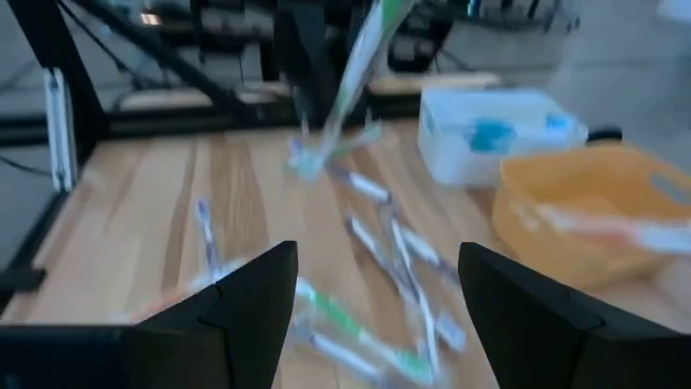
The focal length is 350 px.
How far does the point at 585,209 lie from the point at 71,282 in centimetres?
58.5

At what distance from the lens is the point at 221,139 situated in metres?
0.538

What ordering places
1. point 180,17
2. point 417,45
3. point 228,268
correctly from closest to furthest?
point 417,45 → point 228,268 → point 180,17

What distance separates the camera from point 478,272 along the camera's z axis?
3.65 inches

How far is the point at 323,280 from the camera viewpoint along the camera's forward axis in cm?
35.0

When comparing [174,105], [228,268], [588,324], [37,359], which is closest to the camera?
[37,359]

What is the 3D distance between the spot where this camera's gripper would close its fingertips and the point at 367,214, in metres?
0.316

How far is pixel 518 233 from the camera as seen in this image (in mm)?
362

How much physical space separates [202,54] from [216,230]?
0.662 ft

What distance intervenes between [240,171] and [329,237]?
0.565ft

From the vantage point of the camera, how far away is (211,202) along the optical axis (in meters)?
0.428

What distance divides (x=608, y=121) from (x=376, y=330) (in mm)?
3068

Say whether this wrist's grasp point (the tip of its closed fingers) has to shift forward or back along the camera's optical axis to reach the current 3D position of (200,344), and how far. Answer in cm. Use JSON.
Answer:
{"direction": "back", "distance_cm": 5.8}

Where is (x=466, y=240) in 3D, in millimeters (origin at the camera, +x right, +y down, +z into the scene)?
(139, 51, 402)

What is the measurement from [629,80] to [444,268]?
3.963 metres

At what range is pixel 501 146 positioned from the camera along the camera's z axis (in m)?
0.451

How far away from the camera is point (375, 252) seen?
37.1cm

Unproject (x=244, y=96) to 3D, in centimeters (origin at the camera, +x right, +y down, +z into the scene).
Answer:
(-18.7, -18.3, 64.9)

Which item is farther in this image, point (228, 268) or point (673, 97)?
point (673, 97)

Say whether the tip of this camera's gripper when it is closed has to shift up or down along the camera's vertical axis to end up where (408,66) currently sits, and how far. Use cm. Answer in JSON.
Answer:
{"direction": "up", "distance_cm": 12.5}

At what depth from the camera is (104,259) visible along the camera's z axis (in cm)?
35.5

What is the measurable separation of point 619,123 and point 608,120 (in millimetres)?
73

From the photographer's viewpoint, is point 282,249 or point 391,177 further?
point 391,177

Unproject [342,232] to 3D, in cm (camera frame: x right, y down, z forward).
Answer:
(-0.3, 4.2, 40.1)

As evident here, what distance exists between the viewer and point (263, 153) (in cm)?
51.5

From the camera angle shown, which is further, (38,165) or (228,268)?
(38,165)

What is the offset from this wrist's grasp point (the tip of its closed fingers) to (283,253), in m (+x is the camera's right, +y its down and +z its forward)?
(-0.027, -0.003, -0.015)
